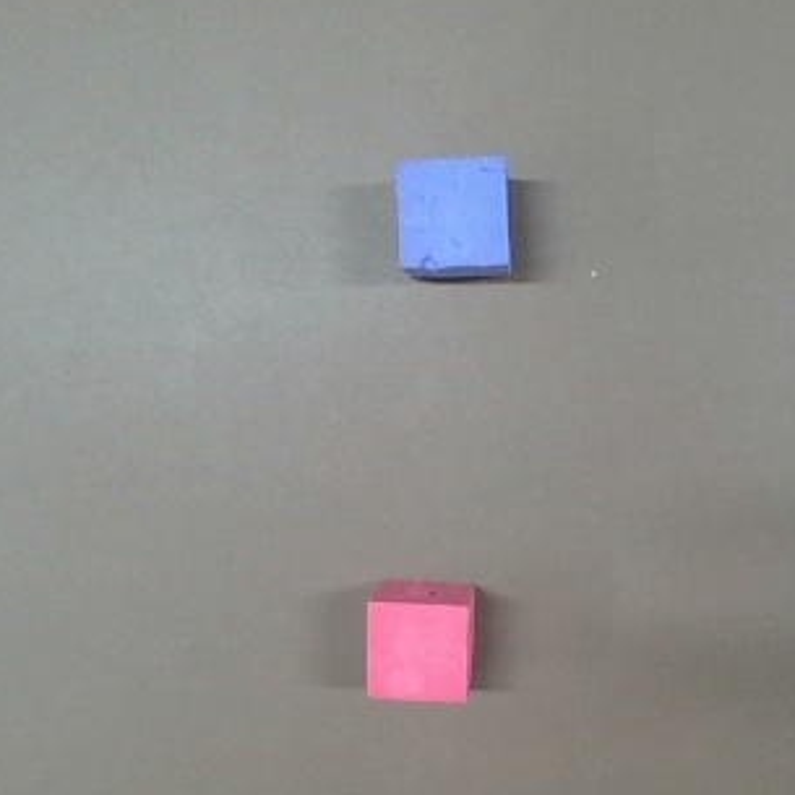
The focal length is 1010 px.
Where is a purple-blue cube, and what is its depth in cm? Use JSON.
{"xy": [449, 196], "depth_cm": 55.7}
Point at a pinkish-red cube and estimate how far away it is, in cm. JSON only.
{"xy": [420, 624], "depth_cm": 59.0}
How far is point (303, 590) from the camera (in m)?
0.650
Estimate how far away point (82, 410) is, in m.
0.638
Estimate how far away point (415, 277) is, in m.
0.619
